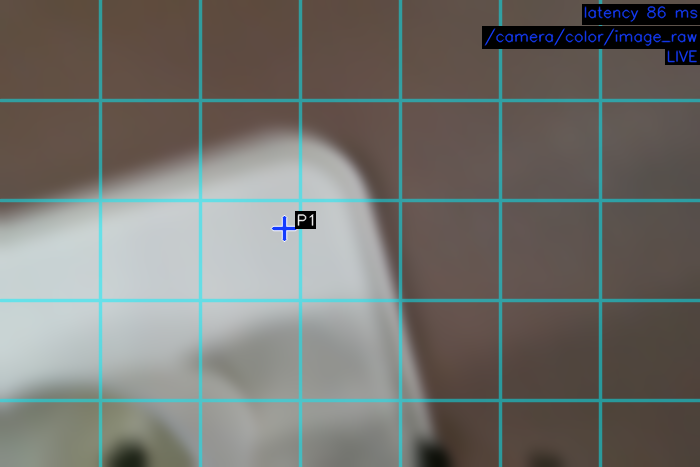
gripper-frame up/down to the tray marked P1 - up 3.0 inches
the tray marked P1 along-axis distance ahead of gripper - 1.6 inches
